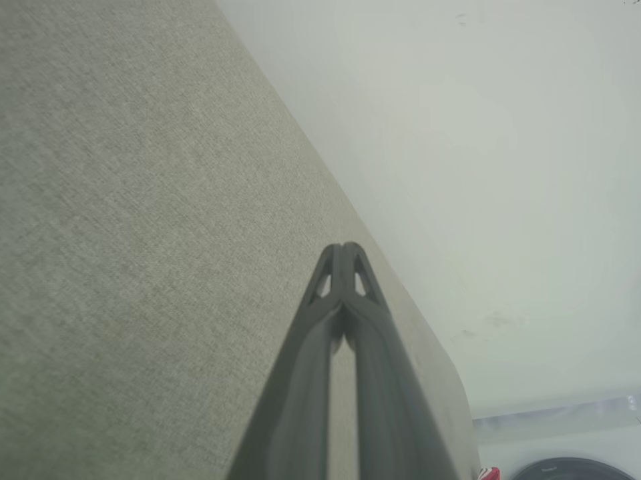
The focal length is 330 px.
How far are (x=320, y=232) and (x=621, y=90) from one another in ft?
1.909

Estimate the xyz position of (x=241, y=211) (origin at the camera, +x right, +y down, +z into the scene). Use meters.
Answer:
(-0.056, -0.021, 0.245)

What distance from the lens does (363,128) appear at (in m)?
0.622

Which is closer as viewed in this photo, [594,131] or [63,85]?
[63,85]

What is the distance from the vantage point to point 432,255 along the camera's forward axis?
770 millimetres

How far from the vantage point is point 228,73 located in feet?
0.977

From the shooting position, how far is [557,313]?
80.3cm

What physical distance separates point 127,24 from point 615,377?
4.576 feet

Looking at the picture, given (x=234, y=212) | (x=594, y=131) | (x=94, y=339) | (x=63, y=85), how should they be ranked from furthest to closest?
1. (x=594, y=131)
2. (x=234, y=212)
3. (x=63, y=85)
4. (x=94, y=339)

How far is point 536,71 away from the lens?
19.38 inches

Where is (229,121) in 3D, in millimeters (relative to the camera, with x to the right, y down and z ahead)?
(-73, -97, 271)

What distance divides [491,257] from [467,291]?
0.123m

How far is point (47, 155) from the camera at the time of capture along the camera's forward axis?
156 millimetres

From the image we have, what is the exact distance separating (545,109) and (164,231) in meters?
0.629

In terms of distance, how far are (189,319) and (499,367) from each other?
1.088 metres

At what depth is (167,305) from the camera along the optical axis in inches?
7.04

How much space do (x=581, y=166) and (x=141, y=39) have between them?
713mm

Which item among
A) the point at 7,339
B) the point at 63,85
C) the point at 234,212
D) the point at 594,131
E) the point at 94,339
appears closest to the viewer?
the point at 7,339

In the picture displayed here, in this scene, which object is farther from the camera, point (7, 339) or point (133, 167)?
point (133, 167)

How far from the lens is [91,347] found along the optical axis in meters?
0.149

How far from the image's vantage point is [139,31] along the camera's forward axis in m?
0.224

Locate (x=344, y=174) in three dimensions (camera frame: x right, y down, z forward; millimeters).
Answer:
(52, -140, 689)

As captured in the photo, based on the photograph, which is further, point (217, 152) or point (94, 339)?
point (217, 152)
